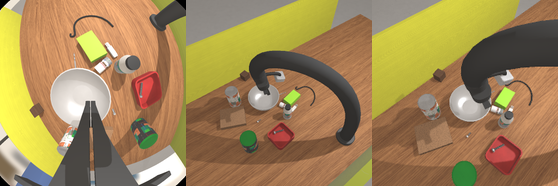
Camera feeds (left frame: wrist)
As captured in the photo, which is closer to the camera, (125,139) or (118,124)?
(118,124)

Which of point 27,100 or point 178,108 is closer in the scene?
point 178,108

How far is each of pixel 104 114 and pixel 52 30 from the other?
1.175ft

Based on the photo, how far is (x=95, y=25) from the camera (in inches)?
7.66

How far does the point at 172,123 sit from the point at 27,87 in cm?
80.6

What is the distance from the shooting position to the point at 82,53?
0.224 metres

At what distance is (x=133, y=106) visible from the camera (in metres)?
0.255

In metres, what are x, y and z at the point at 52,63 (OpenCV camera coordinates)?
(-0.143, -0.104, 0.237)

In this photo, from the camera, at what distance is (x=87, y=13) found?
18.0 cm

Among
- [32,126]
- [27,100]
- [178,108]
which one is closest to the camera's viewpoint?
[178,108]

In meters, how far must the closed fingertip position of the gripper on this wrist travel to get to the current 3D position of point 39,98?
0.272

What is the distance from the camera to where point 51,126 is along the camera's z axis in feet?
1.007

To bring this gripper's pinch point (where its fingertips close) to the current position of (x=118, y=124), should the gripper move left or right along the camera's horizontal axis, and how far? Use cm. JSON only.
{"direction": "right", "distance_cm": 10.5}

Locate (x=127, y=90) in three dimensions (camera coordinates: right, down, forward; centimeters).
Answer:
(11.4, -0.9, 24.2)

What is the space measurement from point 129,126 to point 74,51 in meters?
0.355

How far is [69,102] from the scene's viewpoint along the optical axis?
0.257 m

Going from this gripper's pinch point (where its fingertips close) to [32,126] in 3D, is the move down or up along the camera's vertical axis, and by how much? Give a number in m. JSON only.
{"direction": "down", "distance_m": 0.240}

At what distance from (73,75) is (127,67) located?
14.5 cm

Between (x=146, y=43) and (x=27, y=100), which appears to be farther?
(x=27, y=100)

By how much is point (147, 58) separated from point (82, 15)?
28.7 centimetres

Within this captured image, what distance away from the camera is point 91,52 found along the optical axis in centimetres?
19.3

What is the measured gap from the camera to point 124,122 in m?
0.273

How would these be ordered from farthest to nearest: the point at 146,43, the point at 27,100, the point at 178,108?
the point at 27,100 > the point at 178,108 > the point at 146,43

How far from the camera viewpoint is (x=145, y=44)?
0.195m

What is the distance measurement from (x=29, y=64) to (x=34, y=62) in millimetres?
35

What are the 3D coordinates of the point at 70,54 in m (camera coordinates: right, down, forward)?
(-0.075, -0.128, 0.227)

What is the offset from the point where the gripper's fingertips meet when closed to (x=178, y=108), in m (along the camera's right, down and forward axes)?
(0.489, 0.069, 0.115)
